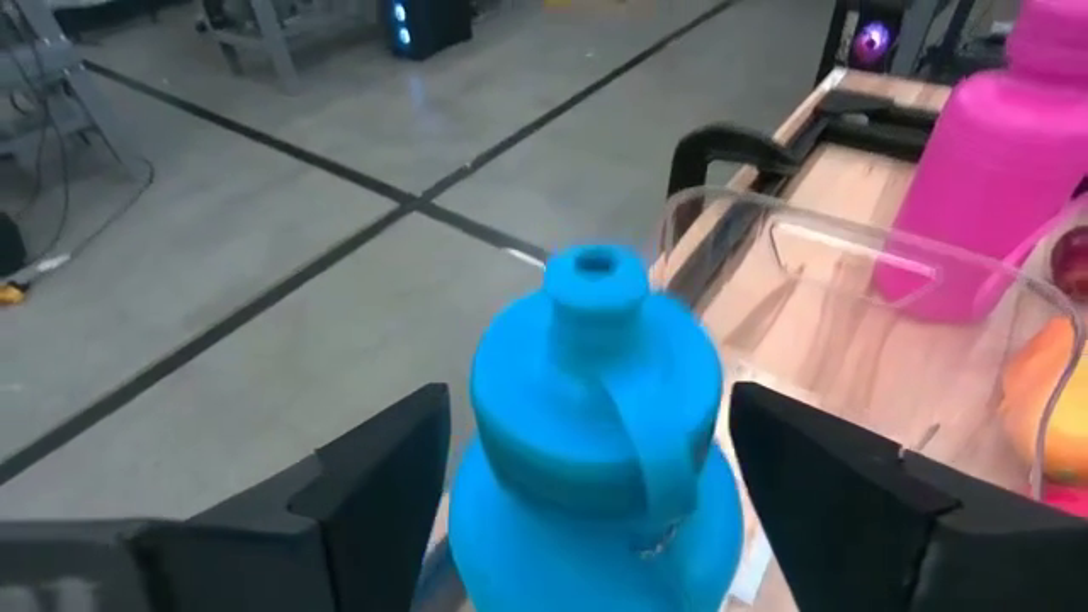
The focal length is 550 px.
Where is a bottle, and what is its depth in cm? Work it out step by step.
Location: (595, 502)
Opposite edges: (478, 429), (713, 429)
Apparent size = 713 - 478 = 235 px
Physical size ≈ 4.0 cm
Distance = focal length * physical size / apparent size = 550 * 4.0 / 235 = 9.4 cm
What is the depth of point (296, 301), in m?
1.726
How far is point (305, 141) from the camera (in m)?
2.561
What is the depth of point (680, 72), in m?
2.929
